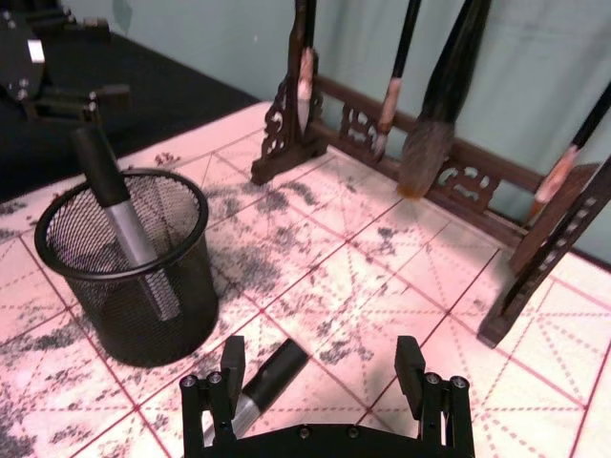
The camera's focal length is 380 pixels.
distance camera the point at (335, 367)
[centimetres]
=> 25.0 centimetres
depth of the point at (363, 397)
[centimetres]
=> 23.6 centimetres
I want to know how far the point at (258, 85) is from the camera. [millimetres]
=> 527 millimetres
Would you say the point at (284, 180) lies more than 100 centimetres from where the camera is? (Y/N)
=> N
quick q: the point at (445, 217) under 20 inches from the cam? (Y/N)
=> Y
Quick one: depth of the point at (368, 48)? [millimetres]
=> 400 millimetres
